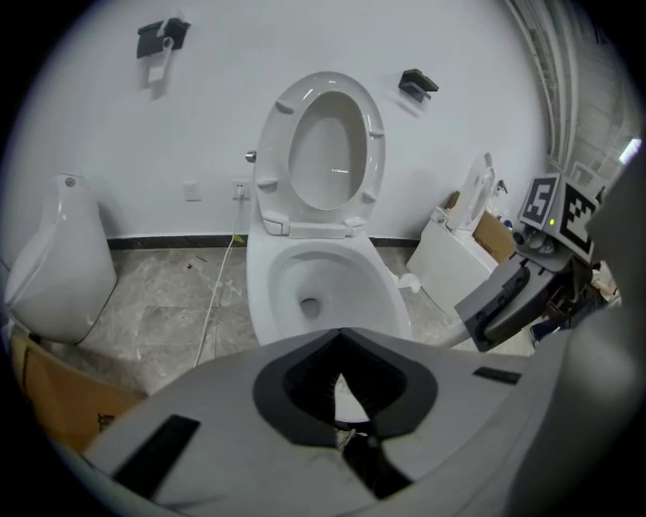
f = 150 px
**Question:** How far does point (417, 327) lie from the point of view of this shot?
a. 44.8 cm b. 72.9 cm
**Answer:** b

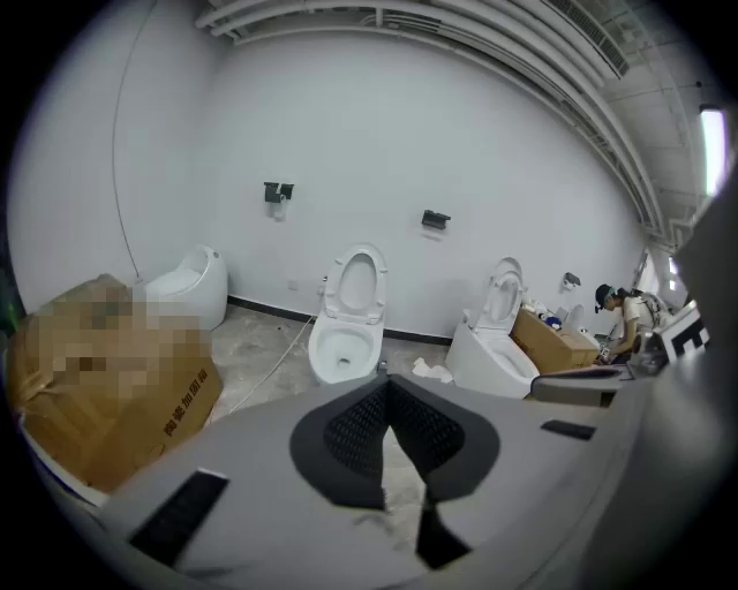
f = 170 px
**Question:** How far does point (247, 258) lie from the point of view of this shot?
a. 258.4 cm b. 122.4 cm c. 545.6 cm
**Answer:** b

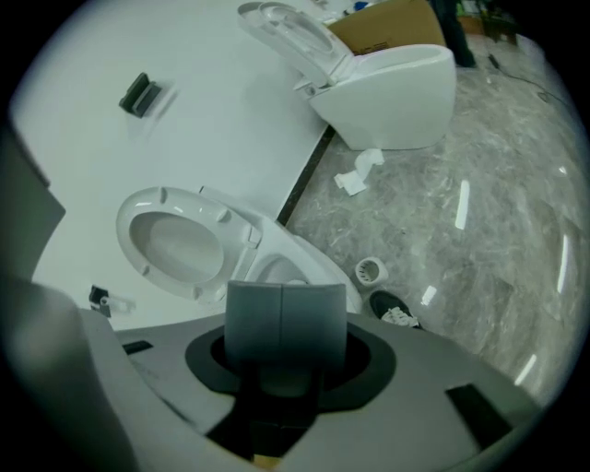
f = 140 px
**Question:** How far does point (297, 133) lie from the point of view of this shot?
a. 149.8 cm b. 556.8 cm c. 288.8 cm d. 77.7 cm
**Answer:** d

